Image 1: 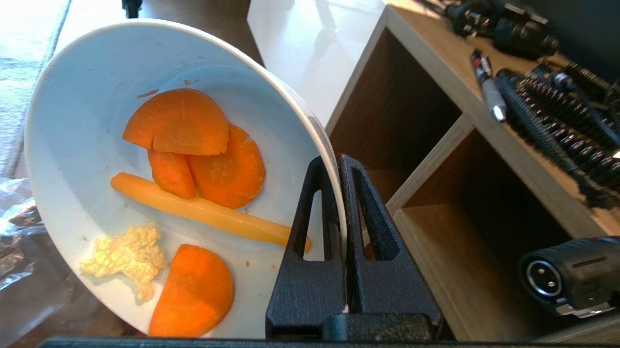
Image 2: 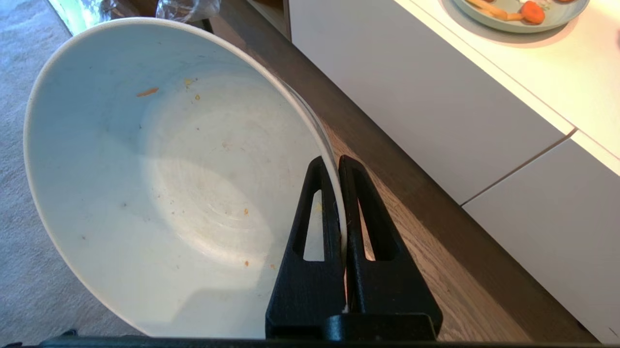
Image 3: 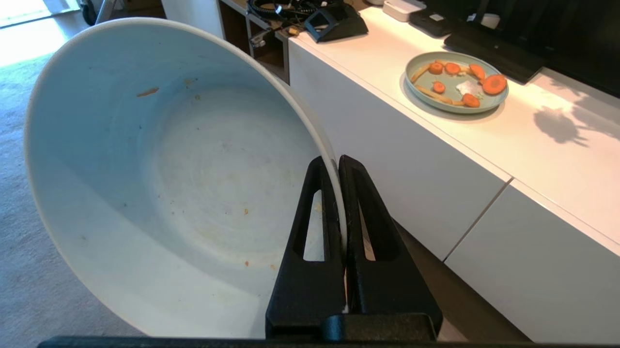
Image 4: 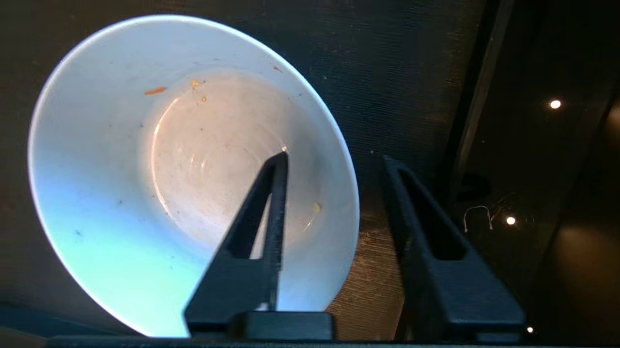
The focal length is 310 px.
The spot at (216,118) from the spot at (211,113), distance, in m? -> The distance is about 0.003 m.
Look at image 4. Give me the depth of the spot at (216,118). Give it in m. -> 0.151 m or so.
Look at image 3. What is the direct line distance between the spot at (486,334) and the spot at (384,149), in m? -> approx 0.490 m
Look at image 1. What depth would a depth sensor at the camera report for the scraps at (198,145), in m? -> Somewhere near 0.126 m.
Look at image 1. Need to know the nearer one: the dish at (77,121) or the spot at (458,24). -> The closer one is the dish at (77,121).
